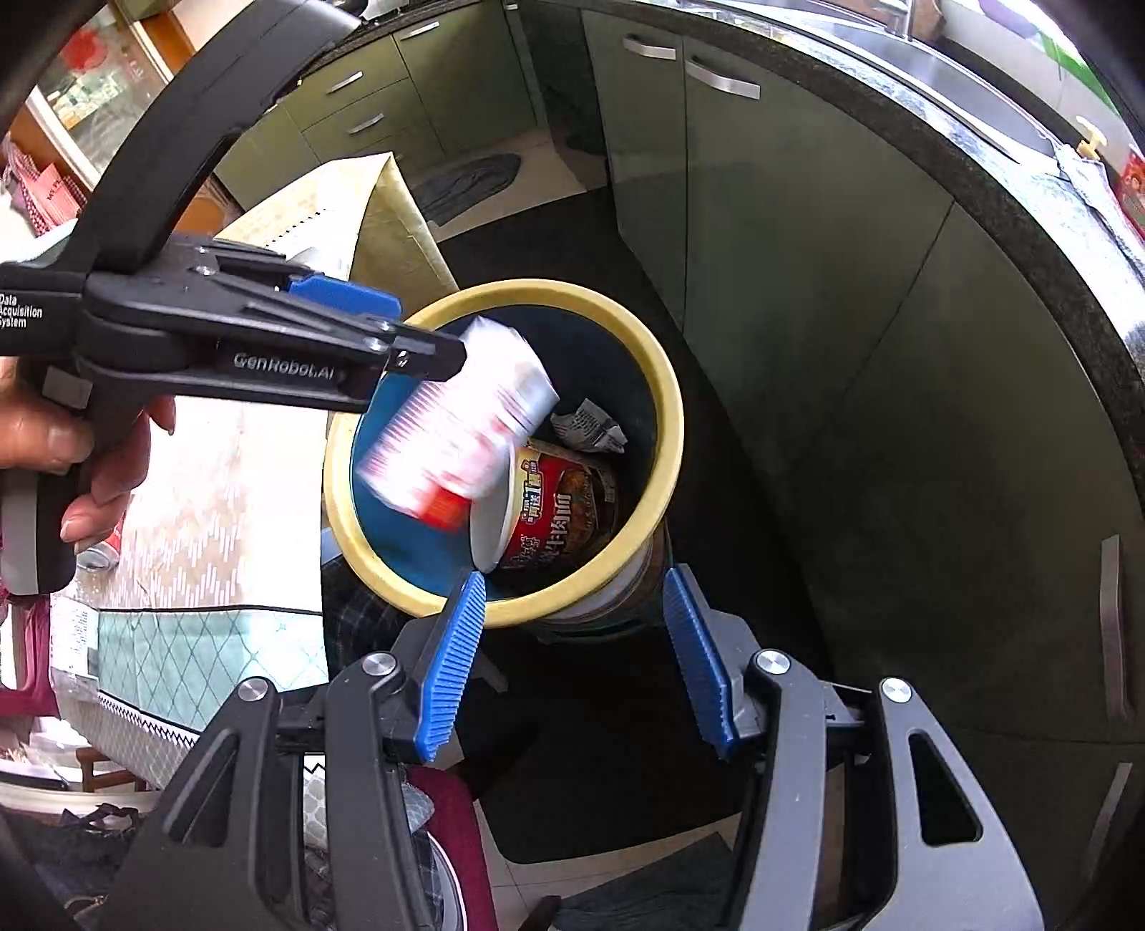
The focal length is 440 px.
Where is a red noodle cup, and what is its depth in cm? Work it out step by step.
Pixel: (550, 512)
Edge pixels: (542, 442), (544, 566)
Size in the image = sqrt((544 - 542)^2 + (566 - 442)^2) = 124 px
True size ≈ 10.4 cm
Depth = focal length * true size / size in the image = 440 * 10.4 / 124 = 36.9 cm
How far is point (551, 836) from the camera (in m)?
0.66
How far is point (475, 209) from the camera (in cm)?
134.8
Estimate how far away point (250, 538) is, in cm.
20.5
